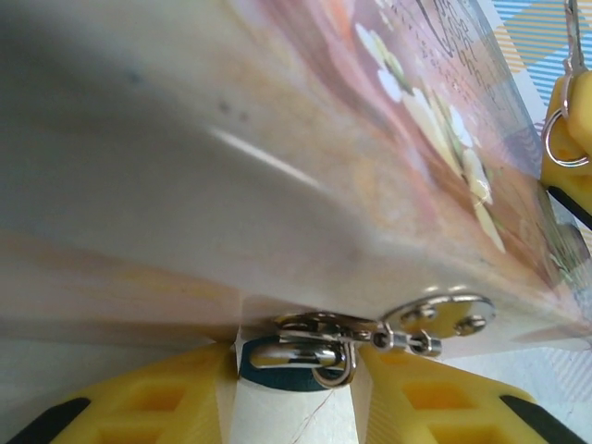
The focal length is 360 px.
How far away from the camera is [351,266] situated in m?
0.063

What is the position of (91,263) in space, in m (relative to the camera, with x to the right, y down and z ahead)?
(-0.033, 0.007, 0.060)

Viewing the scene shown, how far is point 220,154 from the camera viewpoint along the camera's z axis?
4.3 cm

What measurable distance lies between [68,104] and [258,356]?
66 millimetres

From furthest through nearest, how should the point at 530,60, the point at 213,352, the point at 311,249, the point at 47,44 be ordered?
the point at 530,60 → the point at 213,352 → the point at 311,249 → the point at 47,44

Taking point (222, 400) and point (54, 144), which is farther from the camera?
point (222, 400)

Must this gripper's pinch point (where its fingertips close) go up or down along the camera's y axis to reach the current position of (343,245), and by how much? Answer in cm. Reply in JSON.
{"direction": "up", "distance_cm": 3.2}

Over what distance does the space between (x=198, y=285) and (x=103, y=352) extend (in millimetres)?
41

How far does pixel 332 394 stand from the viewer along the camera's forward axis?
0.136 metres

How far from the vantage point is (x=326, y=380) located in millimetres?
87

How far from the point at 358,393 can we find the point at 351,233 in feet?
0.154

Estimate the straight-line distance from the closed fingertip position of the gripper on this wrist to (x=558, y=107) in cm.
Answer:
9.6

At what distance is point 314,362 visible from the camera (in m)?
0.082

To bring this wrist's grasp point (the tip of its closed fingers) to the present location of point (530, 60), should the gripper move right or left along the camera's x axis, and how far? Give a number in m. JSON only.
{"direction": "right", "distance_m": 0.385}

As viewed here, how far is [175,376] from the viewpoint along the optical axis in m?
0.071

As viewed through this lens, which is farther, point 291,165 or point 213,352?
point 213,352

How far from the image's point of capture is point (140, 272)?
63mm

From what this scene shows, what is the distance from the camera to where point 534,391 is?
0.285 meters

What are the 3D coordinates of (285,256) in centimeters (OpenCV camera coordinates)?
(-0.1, 0.6, 6.0)

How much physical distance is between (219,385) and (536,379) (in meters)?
0.332

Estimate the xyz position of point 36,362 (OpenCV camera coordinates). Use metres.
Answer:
(-0.056, 0.030, 0.079)

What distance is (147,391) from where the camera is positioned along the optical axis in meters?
0.070

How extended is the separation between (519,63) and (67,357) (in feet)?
2.375

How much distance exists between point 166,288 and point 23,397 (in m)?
0.041

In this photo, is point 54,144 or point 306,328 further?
point 306,328

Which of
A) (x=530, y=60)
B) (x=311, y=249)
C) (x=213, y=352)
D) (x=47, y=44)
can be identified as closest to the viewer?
(x=47, y=44)

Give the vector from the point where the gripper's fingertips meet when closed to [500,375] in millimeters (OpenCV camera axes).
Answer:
(146, 71, 159)
